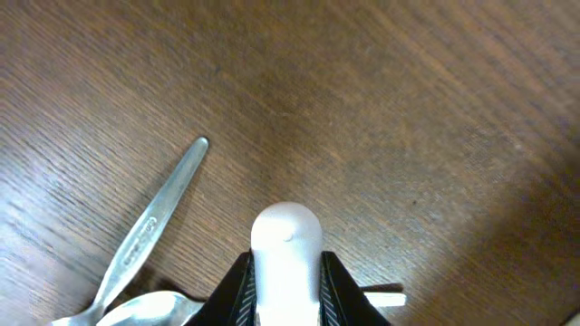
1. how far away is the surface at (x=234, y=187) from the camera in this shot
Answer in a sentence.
From where the picture was taken, the surface at (x=234, y=187) is about 12.8 centimetres away.
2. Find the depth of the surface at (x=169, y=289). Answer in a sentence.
The surface at (x=169, y=289) lies at roughly 14.1 centimetres from the camera.
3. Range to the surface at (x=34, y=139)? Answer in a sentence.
The picture puts the surface at (x=34, y=139) at a depth of 12.5 centimetres.
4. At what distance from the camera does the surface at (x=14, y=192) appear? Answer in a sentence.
The distance between the camera and the surface at (x=14, y=192) comes out to 13.1 centimetres.
